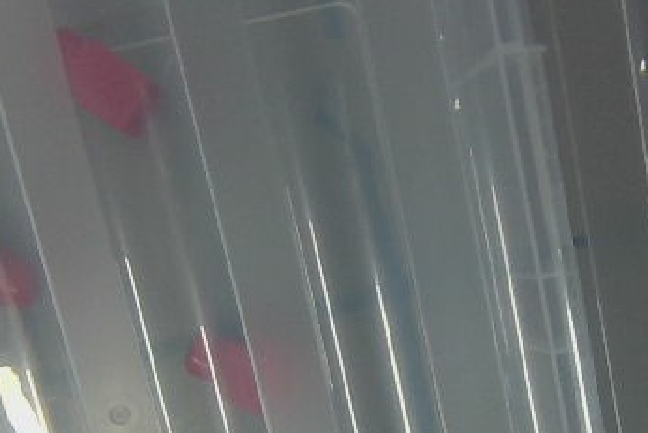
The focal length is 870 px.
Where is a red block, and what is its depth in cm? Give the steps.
Location: (90, 72)
Opposite edges: (62, 56), (148, 113)
Span in pixels = sqrt((148 - 62)**2 + (113 - 56)**2) = 103 px
Actual span ~ 5.1 cm
Depth = focal length * actual span / span in pixels = 870 * 5.1 / 103 = 43.1 cm
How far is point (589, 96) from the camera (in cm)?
46.6
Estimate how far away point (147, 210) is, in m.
0.460
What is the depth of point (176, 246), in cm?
46.3
